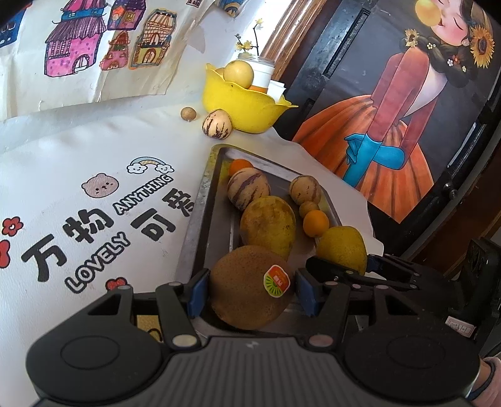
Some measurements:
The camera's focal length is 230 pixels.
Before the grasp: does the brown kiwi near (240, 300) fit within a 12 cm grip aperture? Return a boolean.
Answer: True
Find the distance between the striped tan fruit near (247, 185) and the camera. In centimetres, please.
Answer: 24.7 cm.
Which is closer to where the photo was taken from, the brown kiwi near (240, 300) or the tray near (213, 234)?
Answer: The brown kiwi.
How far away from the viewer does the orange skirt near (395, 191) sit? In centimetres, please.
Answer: 81.6 cm.
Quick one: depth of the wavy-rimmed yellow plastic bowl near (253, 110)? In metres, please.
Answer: 0.414 m.
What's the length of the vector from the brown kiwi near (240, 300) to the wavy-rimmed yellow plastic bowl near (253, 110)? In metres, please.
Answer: 0.383 m.
